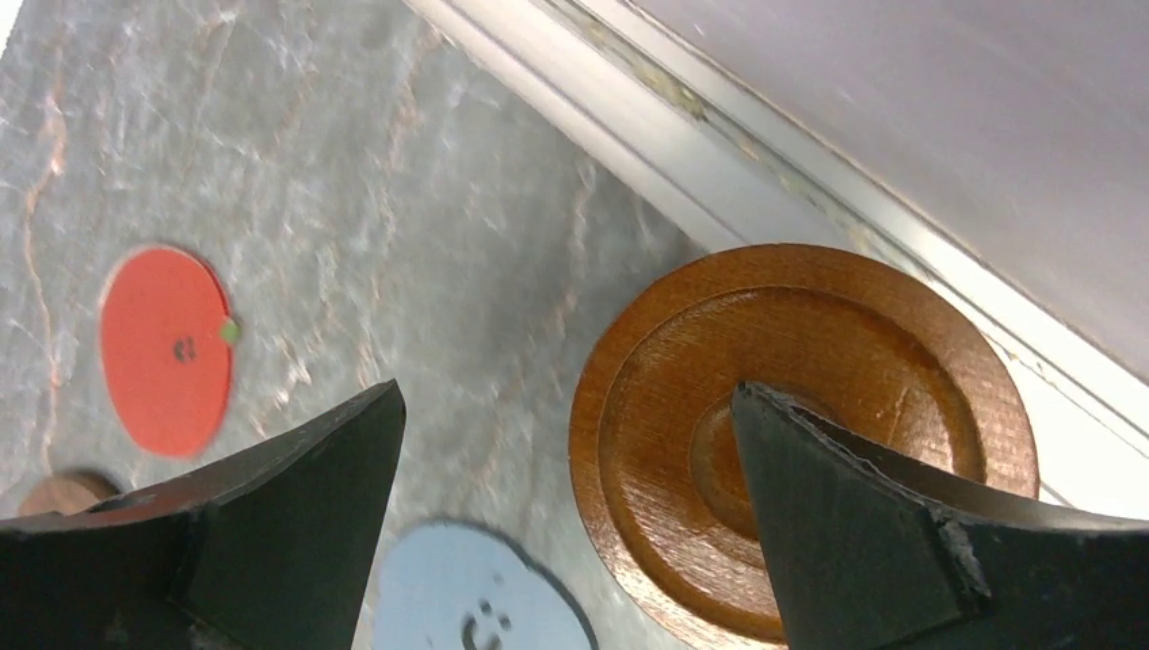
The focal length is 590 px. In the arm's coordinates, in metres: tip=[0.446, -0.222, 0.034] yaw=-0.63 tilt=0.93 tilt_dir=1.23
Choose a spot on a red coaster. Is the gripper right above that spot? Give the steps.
Red coaster: pixel (165, 351)
Going straight down, the gripper lands at: (577, 388)
Offset right in the image ~ -0.185 m
Offset up in the image ~ 0.005 m
Image right, in the arm's axes = (cos(yaw), sin(yaw)) = (cos(-0.63), sin(-0.63)) = (0.808, -0.589)
Image up, in the arm's axes = (-sin(yaw), cos(yaw)) = (0.589, 0.808)
Move = offset right * image right + offset up * image up = -0.185 * (0.808, -0.589) + 0.005 * (0.589, 0.808) = (-0.147, 0.113) m
New position = tip + move = (0.446, -0.222) + (-0.147, 0.113) = (0.299, -0.109) m
Distance to move = sqrt((-0.147)**2 + 0.113**2) = 0.185 m
Lined up (within 0.02 m)? 0.185 >= 0.02, so no
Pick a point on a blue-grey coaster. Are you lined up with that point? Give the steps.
Blue-grey coaster: pixel (468, 599)
Going straight down, the gripper lands at: (577, 388)
Offset right in the image ~ -0.044 m
Offset up in the image ~ -0.073 m
Image right, in the arm's axes = (cos(yaw), sin(yaw)) = (cos(-0.63), sin(-0.63)) = (0.808, -0.589)
Image up, in the arm's axes = (-sin(yaw), cos(yaw)) = (0.589, 0.808)
Move = offset right * image right + offset up * image up = -0.044 * (0.808, -0.589) + (-0.073) * (0.589, 0.808) = (-0.079, -0.033) m
New position = tip + move = (0.446, -0.222) + (-0.079, -0.033) = (0.367, -0.255) m
Distance to move = sqrt((-0.079)**2 + (-0.033)**2) = 0.086 m
Lined up (within 0.02 m)? 0.086 >= 0.02, so no
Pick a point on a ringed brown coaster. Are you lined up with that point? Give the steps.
Ringed brown coaster: pixel (804, 318)
Going straight down, the gripper lands at: (577, 388)
Offset right in the image ~ 0.057 m
Offset up in the image ~ 0.019 m
Image right, in the arm's axes = (cos(yaw), sin(yaw)) = (cos(-0.63), sin(-0.63)) = (0.808, -0.589)
Image up, in the arm's axes = (-sin(yaw), cos(yaw)) = (0.589, 0.808)
Move = offset right * image right + offset up * image up = 0.057 * (0.808, -0.589) + 0.019 * (0.589, 0.808) = (0.057, -0.018) m
New position = tip + move = (0.446, -0.222) + (0.057, -0.018) = (0.503, -0.240) m
Distance to move = sqrt(0.057**2 + (-0.018)**2) = 0.060 m
Lined up (within 0.02 m)? 0.060 >= 0.02, so no
